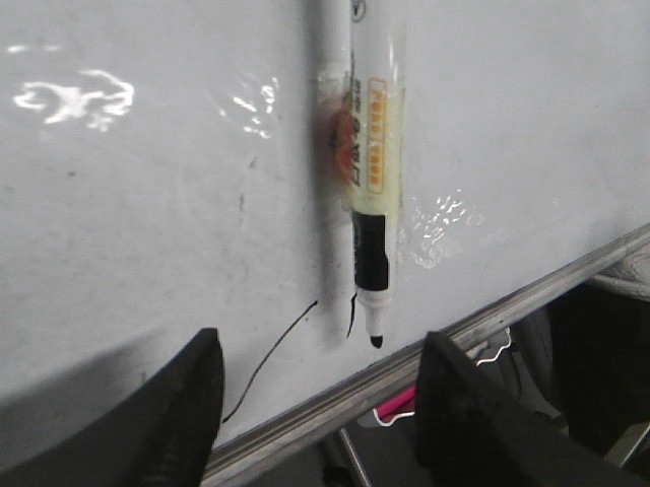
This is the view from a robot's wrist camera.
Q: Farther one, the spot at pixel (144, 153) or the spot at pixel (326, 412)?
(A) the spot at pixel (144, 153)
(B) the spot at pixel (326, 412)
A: (B) the spot at pixel (326, 412)
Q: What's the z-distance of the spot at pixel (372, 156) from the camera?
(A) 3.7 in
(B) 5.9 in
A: (B) 5.9 in
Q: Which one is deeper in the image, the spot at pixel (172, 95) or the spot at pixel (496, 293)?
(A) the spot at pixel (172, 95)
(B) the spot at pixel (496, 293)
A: (B) the spot at pixel (496, 293)
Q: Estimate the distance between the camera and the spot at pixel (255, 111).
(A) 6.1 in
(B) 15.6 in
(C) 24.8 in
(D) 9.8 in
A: (A) 6.1 in
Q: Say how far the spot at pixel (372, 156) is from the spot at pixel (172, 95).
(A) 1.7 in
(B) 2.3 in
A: (B) 2.3 in
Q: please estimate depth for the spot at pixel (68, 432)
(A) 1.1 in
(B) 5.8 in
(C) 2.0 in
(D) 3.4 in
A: (B) 5.8 in
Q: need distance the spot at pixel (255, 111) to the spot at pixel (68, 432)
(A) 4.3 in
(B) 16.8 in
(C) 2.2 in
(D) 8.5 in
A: (A) 4.3 in
